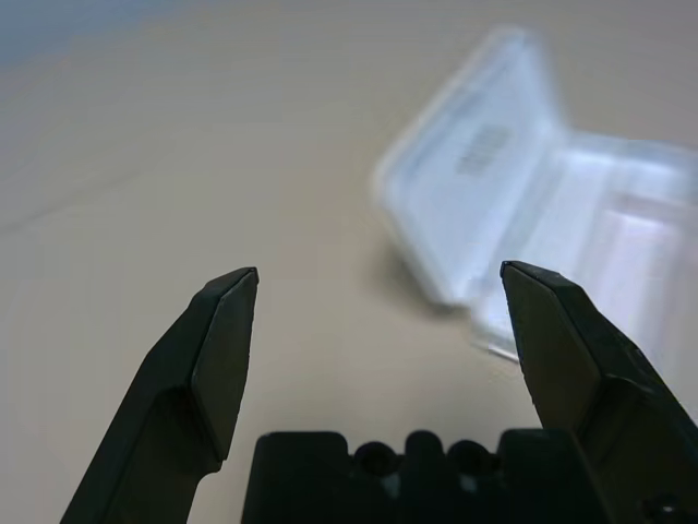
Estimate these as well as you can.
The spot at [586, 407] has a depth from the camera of 7.9 cm.
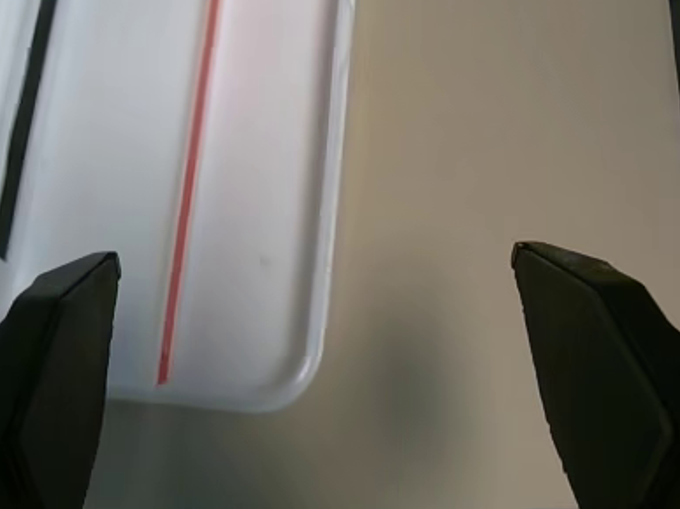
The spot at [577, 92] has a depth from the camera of 20.1 cm.
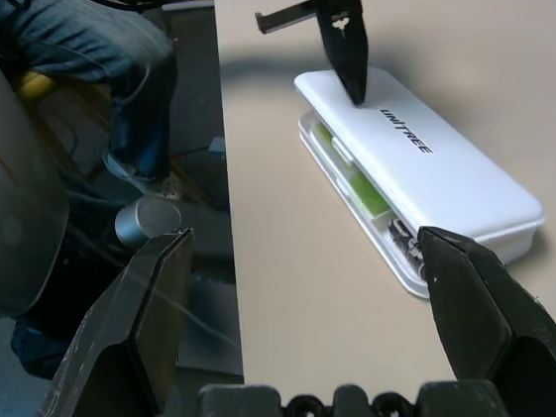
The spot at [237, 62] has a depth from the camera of 45.3 cm.
